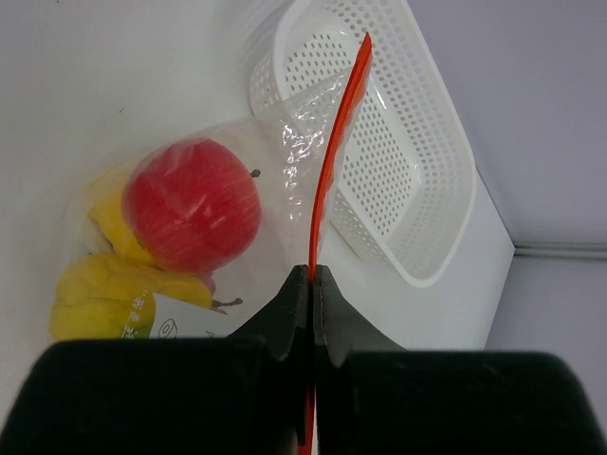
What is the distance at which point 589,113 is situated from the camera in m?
0.568

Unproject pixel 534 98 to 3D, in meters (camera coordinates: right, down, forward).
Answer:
(0.364, -0.210, 0.590)

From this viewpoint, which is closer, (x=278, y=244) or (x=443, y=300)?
(x=278, y=244)

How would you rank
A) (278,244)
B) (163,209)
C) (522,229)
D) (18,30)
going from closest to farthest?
(163,209) → (18,30) → (278,244) → (522,229)

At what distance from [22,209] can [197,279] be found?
142 mm

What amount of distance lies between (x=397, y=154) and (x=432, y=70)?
0.415 ft

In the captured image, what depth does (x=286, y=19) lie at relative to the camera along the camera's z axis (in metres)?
0.312

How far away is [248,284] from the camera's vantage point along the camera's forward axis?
384 mm

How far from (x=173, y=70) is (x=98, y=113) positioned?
7.9 cm

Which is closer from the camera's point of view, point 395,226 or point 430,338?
point 395,226

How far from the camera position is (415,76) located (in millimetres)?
481

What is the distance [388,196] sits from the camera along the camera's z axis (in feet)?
1.755

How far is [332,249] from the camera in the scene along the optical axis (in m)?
0.465

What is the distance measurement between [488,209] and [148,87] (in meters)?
0.694

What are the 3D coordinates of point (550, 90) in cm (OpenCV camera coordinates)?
(37.6, -21.4, 56.9)

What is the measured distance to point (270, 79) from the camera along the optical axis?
31.8 centimetres

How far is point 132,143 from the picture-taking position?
311 millimetres

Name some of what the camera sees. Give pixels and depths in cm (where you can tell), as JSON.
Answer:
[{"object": "red round fruit", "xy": [192, 204], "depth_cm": 22.2}, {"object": "orange-red zip strip", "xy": [332, 143]}]
